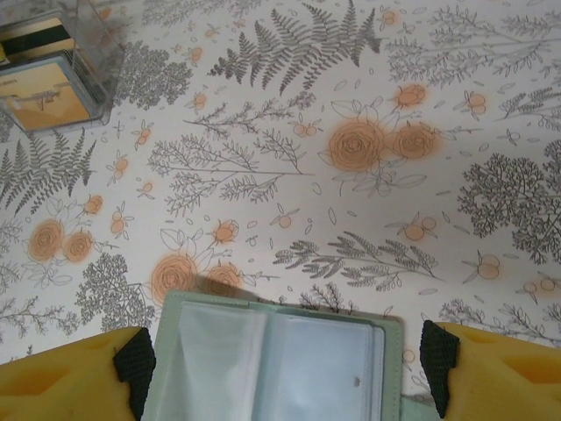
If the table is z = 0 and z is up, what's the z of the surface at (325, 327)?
~1.5 centimeters

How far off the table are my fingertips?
~13.6 centimeters

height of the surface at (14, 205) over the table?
~0.0 centimeters

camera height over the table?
~23.3 centimeters

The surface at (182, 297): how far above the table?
~2.2 centimeters

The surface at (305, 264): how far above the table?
~0.0 centimeters

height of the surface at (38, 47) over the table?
~5.3 centimeters

